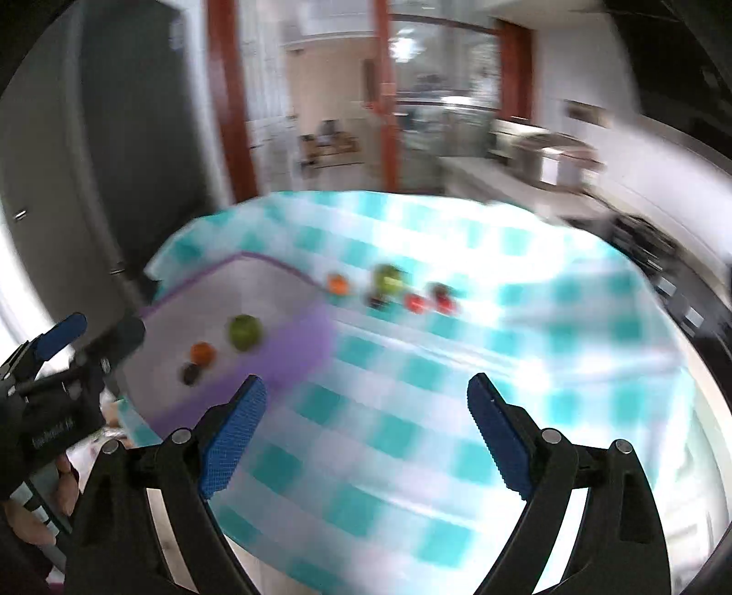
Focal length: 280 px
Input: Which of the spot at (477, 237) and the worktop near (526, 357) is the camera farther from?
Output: Farther: the spot at (477, 237)
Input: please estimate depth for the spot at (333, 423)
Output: It's 14.2 in away.
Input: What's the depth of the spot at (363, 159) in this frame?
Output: Approximately 94.3 in.
